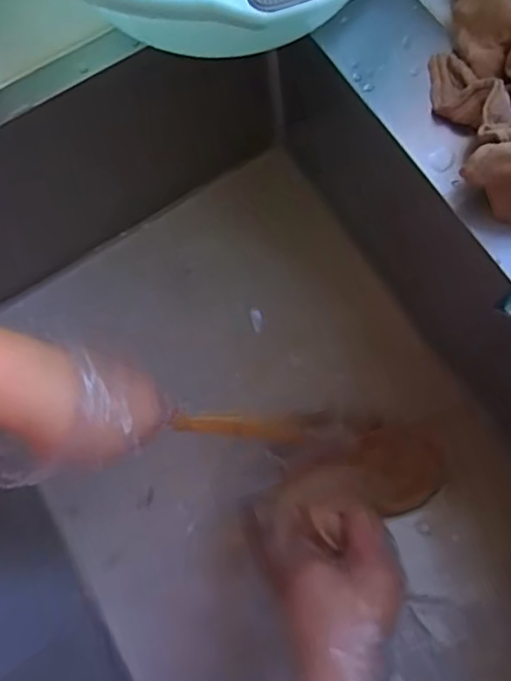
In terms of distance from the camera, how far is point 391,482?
1.651 feet

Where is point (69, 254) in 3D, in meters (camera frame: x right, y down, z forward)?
(-0.165, -0.080, 0.561)

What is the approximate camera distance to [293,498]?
0.464 m

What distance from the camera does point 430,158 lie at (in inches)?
13.99

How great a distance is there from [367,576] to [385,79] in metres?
0.301

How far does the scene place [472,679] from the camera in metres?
0.494

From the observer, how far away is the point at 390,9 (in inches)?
14.77

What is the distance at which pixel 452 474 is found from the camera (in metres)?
0.511

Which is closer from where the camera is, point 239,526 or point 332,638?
point 332,638

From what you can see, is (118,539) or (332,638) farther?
(118,539)

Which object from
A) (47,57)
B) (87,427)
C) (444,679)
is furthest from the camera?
(444,679)

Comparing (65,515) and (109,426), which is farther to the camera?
(65,515)

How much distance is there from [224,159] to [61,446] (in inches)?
12.22

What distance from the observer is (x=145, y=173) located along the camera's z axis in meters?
0.539

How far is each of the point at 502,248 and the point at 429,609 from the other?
303 millimetres

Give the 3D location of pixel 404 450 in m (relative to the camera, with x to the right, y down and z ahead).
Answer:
(0.121, 0.085, 0.509)

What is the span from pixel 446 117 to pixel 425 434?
262 millimetres

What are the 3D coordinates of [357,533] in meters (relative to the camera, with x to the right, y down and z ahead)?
(0.065, 0.117, 0.407)

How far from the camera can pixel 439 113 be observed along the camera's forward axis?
35.1 centimetres

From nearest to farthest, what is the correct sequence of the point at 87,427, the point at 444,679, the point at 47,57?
the point at 87,427, the point at 47,57, the point at 444,679

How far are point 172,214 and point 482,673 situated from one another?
446mm

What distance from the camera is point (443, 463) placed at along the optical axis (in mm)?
511
